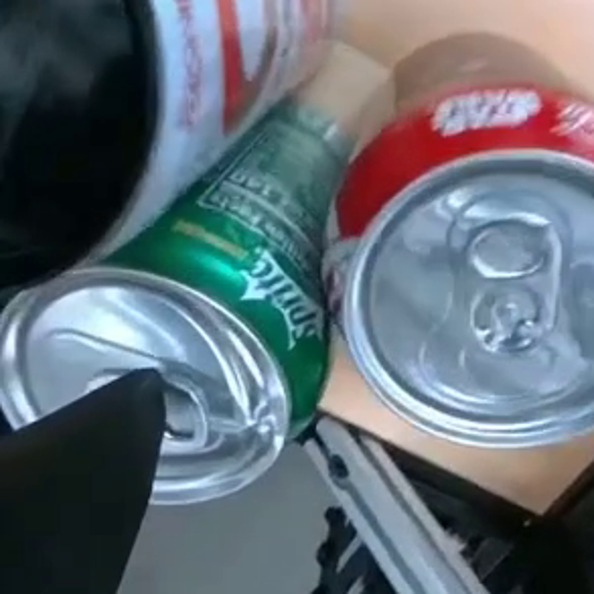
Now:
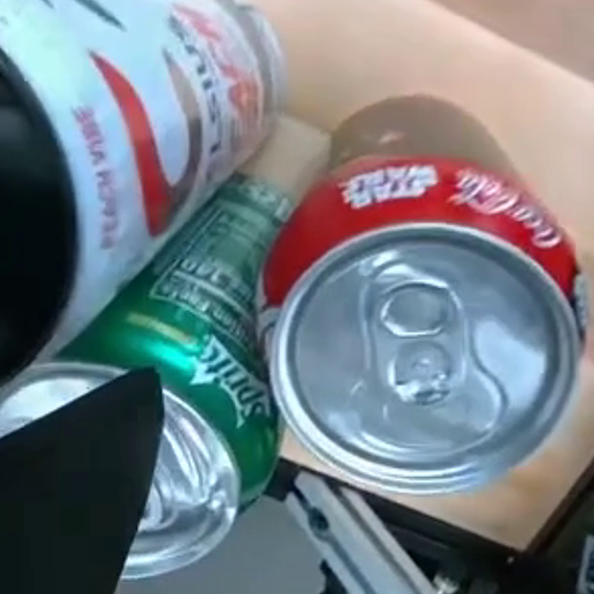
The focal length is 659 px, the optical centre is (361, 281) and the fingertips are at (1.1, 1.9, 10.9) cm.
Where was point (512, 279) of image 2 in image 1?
out of view
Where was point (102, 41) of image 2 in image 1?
out of view
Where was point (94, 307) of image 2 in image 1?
[159, 202]
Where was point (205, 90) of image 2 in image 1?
out of view
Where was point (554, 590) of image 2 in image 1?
[574, 555]
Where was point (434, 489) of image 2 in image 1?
[505, 443]
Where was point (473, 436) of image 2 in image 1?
[554, 390]
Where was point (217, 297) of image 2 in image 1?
[269, 211]
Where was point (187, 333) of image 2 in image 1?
[237, 245]
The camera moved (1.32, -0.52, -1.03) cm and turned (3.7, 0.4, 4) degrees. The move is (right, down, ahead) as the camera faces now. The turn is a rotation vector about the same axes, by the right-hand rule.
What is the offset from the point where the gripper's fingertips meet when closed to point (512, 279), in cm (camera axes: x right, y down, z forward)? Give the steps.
Same point in image 1: out of view, so can't triangulate
Depth by eye ≈ 11.5 cm
Right of the camera = (x - centre x) × depth / focal length = (512 - 361) × 11.5 / 659 = 2.6 cm
Down from the camera = (y - centre y) × depth / focal length = (279 - 281) × 11.5 / 659 = 0.0 cm
From the fingertips = (right, down, depth) - fingertips = (2.6, 0.0, 11.5) - (1.1, 1.9, 10.9) = (1.5, -1.9, 0.6) cm
Is that point where the fingertips would close? maybe
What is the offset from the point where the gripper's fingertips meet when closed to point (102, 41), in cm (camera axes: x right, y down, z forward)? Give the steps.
Same point in image 1: out of view, so can't triangulate
Depth by eye ≈ 9.5 cm
Right of the camera = (x - centre x) × depth / focal length = (102 - 361) × 9.5 / 659 = -3.7 cm
Down from the camera = (y - centre y) × depth / focal length = (41 - 281) × 9.5 / 659 = -3.5 cm
From the fingertips = (right, down, depth) - fingertips = (-3.7, -3.5, 9.5) - (1.1, 1.9, 10.9) = (-4.8, -5.4, -1.4) cm
Is that point where the fingertips would close? no
